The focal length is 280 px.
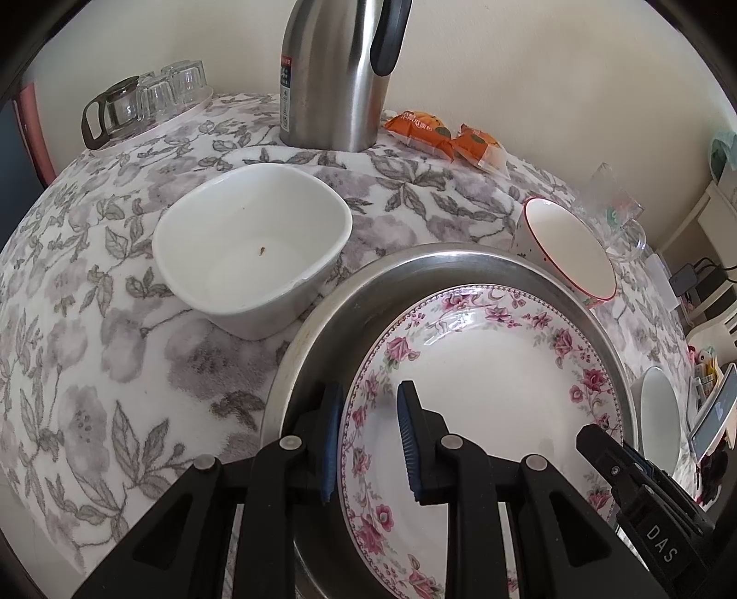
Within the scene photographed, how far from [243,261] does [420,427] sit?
0.581ft

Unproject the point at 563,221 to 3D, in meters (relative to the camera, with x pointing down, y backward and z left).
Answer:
(-0.096, -0.224, -0.198)

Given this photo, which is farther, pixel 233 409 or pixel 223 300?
pixel 223 300

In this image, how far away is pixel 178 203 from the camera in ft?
0.459

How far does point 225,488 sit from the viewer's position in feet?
0.202

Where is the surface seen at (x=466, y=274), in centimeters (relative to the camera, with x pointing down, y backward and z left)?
(-2.5, -15.6, -5.7)

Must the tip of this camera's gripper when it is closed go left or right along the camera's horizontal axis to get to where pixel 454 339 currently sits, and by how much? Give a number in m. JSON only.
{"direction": "right", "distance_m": 0.049}

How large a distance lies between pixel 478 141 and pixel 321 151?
0.658 ft

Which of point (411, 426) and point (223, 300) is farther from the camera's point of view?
point (223, 300)

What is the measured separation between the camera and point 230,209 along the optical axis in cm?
17.7

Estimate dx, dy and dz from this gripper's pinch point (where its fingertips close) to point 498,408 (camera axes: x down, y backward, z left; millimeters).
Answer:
(18, -13, -75)

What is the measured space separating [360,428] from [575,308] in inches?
6.38

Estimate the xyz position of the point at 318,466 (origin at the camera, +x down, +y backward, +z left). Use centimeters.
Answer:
(4.3, -7.2, 1.4)

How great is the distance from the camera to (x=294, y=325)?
181mm

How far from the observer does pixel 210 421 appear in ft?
0.467

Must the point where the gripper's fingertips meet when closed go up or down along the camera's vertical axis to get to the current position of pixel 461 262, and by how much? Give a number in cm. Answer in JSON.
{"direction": "up", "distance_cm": 6.6}

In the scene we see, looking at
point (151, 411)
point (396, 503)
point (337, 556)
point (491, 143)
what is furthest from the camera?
point (491, 143)

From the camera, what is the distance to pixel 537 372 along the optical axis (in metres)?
0.155

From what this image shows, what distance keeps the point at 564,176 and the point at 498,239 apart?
37.3 cm

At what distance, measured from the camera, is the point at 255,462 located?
0.067 metres

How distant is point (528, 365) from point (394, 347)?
94 mm

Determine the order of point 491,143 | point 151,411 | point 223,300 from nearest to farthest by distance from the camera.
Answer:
1. point 151,411
2. point 223,300
3. point 491,143

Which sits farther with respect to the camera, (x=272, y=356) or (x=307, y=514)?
(x=272, y=356)

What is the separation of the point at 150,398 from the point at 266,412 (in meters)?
0.111

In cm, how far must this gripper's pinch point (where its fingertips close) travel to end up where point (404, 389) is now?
2.4

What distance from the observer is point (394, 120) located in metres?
0.292

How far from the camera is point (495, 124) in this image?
1.266ft
